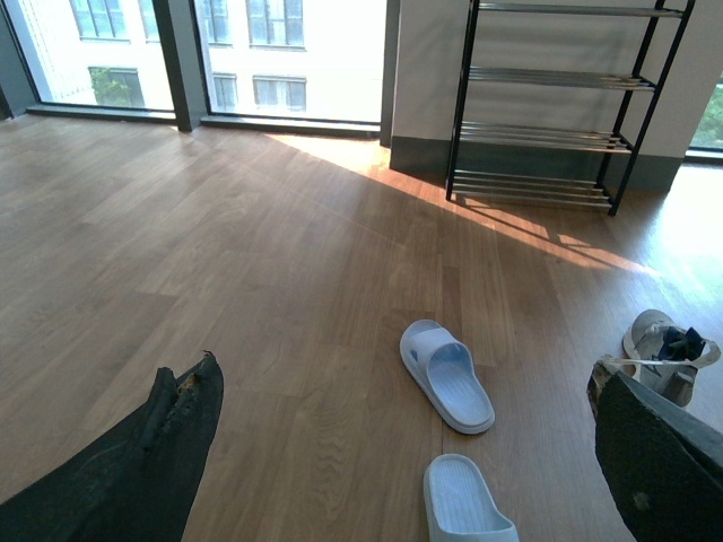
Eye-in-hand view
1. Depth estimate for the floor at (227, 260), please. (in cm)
106.0
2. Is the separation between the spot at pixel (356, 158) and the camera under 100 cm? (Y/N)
N
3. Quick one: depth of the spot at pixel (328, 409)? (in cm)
72.1
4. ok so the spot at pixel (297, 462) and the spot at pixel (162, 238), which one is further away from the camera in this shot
spot at pixel (162, 238)
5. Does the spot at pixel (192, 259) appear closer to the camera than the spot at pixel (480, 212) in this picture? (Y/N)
Y
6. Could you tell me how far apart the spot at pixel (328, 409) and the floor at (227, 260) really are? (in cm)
49.7
